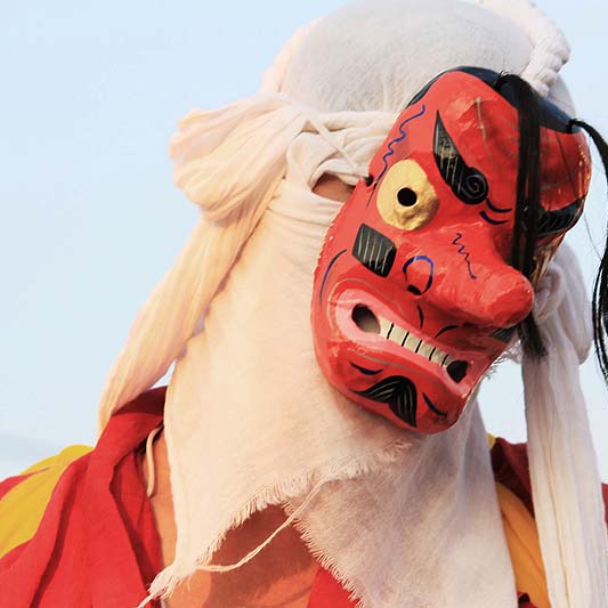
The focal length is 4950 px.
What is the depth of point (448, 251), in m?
2.892
